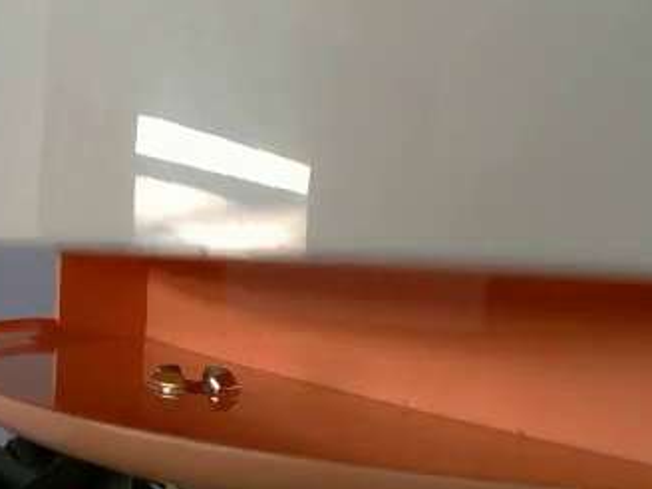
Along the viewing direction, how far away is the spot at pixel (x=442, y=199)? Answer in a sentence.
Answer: The spot at pixel (x=442, y=199) appears at a camera distance of 3.9 inches.
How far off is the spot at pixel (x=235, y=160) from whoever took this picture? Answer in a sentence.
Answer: As far as I can tell, the spot at pixel (x=235, y=160) is 4.3 inches from the camera.
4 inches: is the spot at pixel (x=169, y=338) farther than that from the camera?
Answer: yes
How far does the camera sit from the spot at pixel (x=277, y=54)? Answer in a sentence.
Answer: The camera's distance to the spot at pixel (x=277, y=54) comes out to 4.1 inches.
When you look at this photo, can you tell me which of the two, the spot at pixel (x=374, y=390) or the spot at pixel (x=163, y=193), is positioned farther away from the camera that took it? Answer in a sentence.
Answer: In this photo, of the spot at pixel (x=374, y=390) and the spot at pixel (x=163, y=193), the more distant one is the spot at pixel (x=374, y=390).
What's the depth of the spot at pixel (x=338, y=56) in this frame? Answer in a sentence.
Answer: From where the picture was taken, the spot at pixel (x=338, y=56) is about 4.0 inches away.
